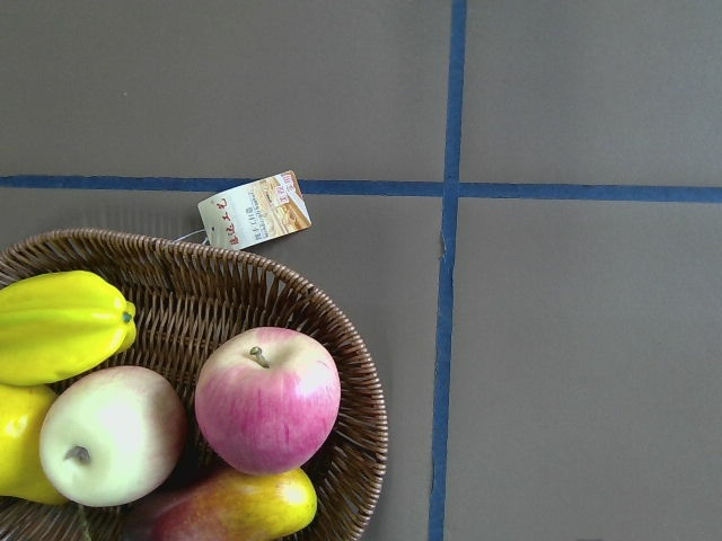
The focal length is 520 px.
<question>If this image were shown on a transparent display and viewed from its front, is the small paper tag at (254, 213) to the right or left of the pink-and-yellow apple at (114, 431)?</question>
<answer>right</answer>
<question>Which side should I shove the pink-and-yellow apple at (114, 431) from, right or left, so it slides out of the frame across the more distant side edge?</question>
<answer>left</answer>
<question>Scanning this photo from top to bottom, which of the small paper tag at (254, 213) or the pink apple at (269, 388) do you reach last?</question>
<answer>the pink apple</answer>
